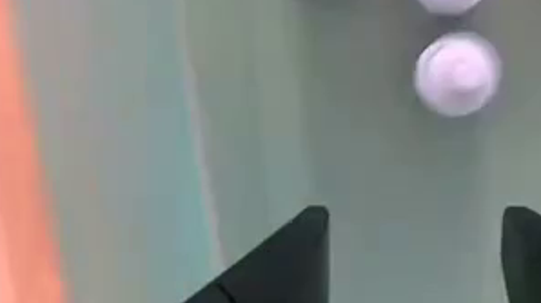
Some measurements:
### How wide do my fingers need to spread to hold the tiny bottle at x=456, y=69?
0.019 meters

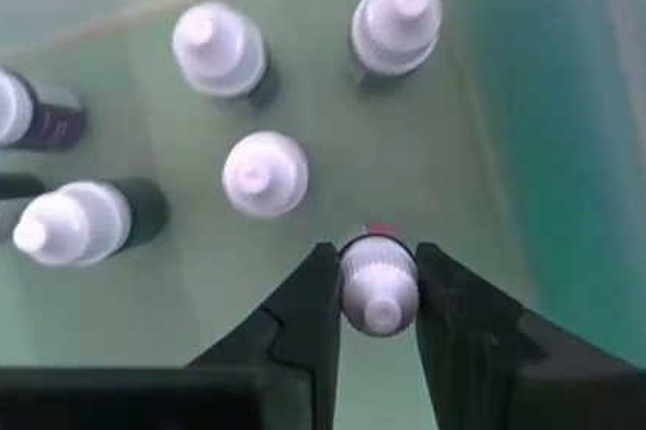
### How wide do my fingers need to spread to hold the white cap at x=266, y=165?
0.017 meters

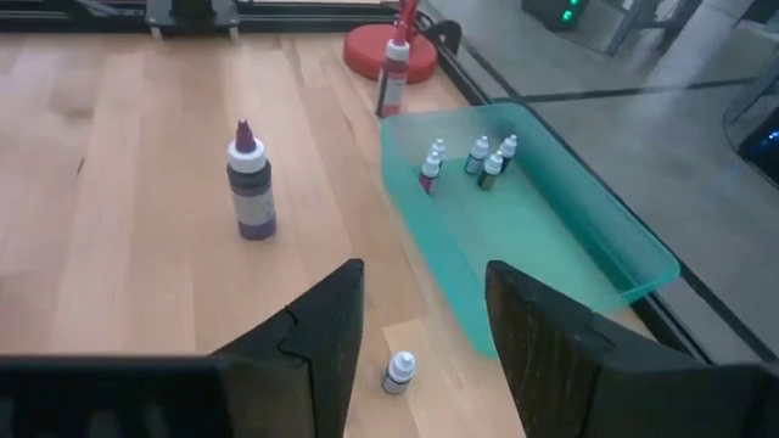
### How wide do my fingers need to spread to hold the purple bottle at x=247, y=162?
0.032 meters

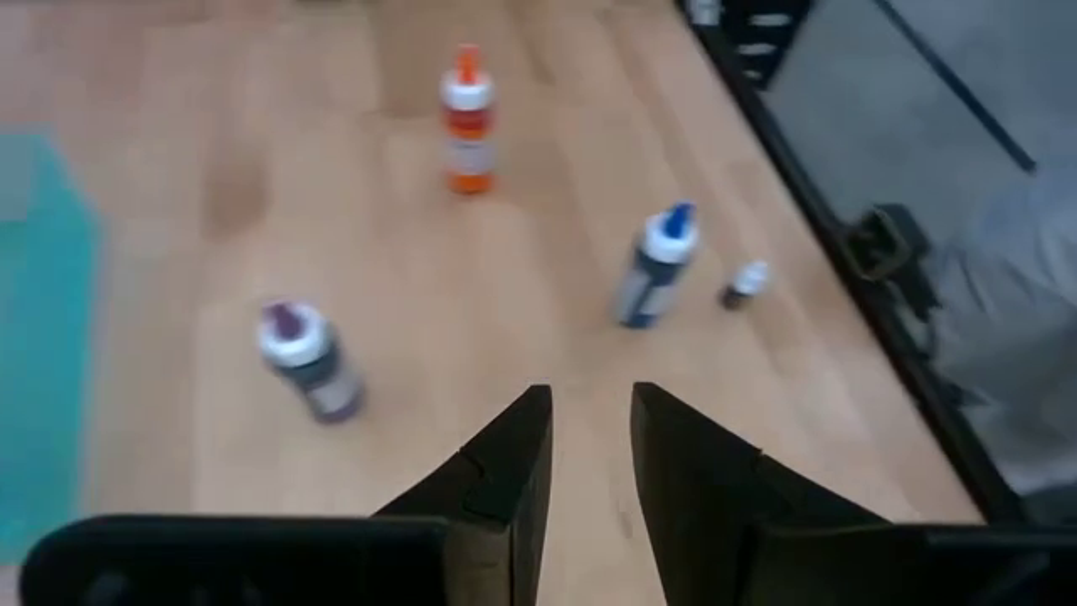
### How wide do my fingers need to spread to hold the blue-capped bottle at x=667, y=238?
0.031 meters

